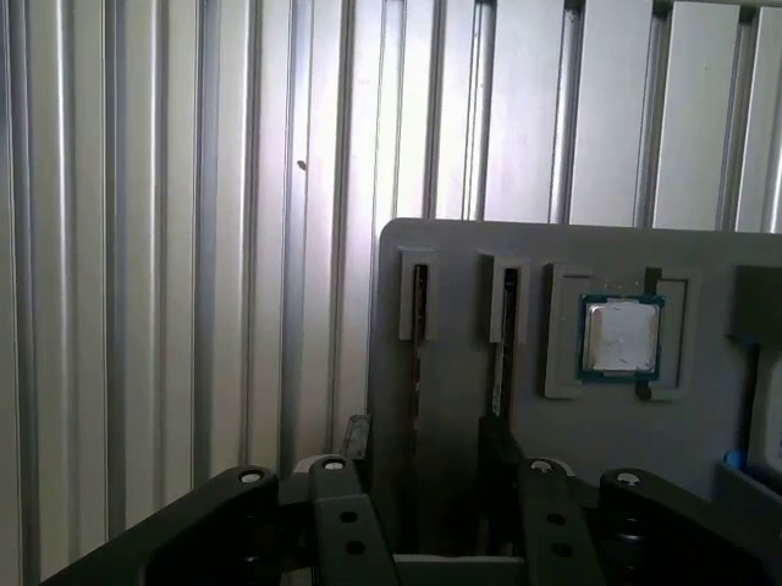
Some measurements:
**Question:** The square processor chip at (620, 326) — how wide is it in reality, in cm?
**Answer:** 3.4cm.

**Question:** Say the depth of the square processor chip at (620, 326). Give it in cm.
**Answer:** 20.3cm.

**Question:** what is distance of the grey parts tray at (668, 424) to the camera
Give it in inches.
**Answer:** 8.6in.

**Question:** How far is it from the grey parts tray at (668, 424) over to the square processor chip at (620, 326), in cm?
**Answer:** 5.8cm.

